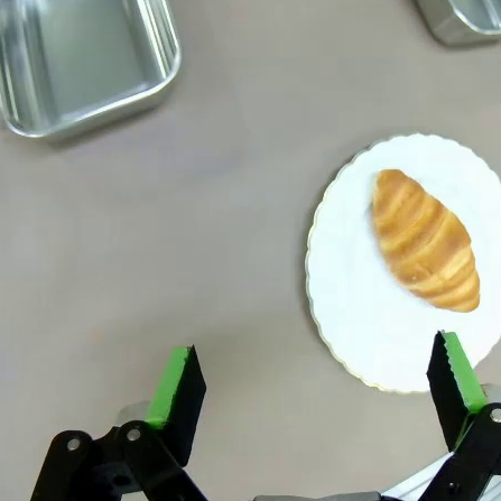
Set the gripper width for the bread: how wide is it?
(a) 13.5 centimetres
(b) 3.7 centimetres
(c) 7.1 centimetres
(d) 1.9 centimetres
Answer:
c
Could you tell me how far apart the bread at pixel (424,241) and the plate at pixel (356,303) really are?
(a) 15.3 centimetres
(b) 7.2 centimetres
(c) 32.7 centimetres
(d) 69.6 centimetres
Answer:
b
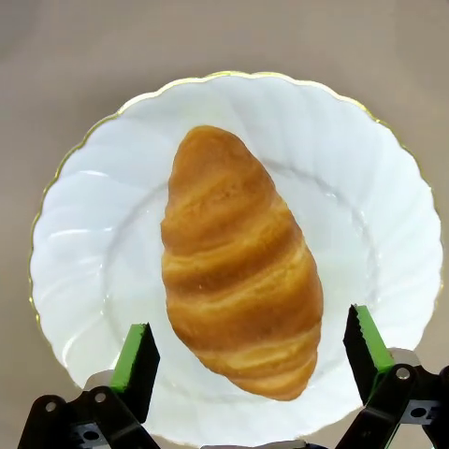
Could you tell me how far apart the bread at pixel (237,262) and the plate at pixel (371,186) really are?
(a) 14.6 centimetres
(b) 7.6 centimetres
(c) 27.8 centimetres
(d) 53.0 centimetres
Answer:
b
